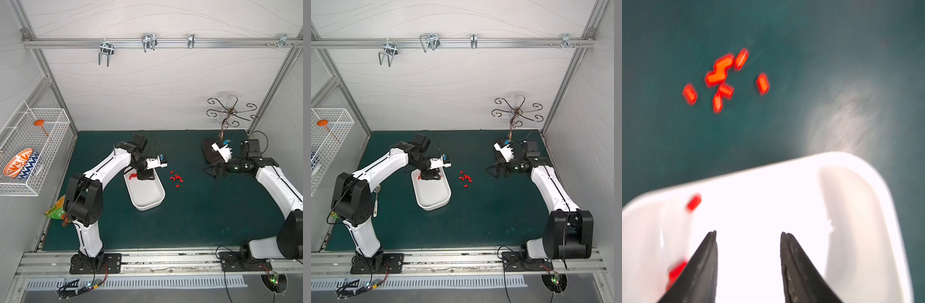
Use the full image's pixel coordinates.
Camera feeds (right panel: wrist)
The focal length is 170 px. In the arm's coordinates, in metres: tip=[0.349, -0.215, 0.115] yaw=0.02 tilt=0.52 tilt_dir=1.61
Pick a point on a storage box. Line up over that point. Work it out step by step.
Storage box: pixel (852, 188)
Spot straight below the gripper: (752, 199)
Error right in the picture ≈ 0.107 m
Error up in the picture ≈ 0.014 m
Picture right, in the arm's axes = (cos(yaw), sin(yaw)) = (cos(0.02), sin(0.02)) = (1.000, 0.020)
Picture up, in the arm's axes = (-sin(yaw), cos(yaw)) = (-0.020, 1.000)
Move = error right × picture right + error up × picture up = 0.107 × (1.000, 0.020) + 0.014 × (-0.020, 1.000) = (0.107, 0.016) m
Target = tip + move = (0.349, -0.215) + (0.107, 0.016) = (0.456, -0.199) m
Distance to move = √(0.107² + 0.016²) = 0.108 m
Lined up to begin with (within 0.02 m)? 0.108 ≥ 0.02, so no
